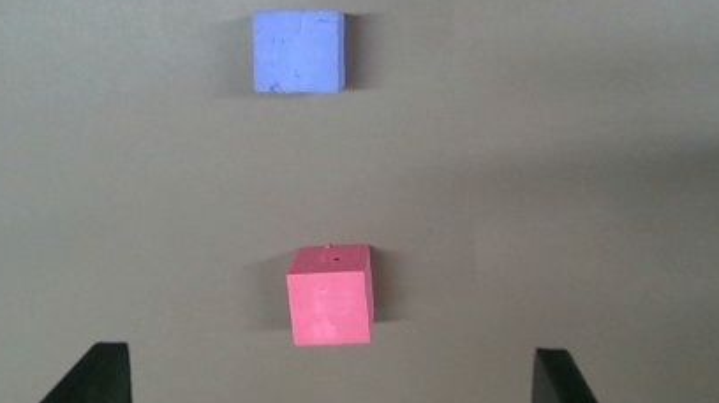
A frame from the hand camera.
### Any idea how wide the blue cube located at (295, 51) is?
Around 6.3 centimeters

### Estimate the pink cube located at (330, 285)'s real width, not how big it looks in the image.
Around 6.2 centimeters

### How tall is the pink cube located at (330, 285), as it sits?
Around 5.9 centimeters

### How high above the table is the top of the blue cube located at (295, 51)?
Around 6.2 centimeters

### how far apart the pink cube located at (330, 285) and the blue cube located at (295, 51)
Around 17.8 centimeters

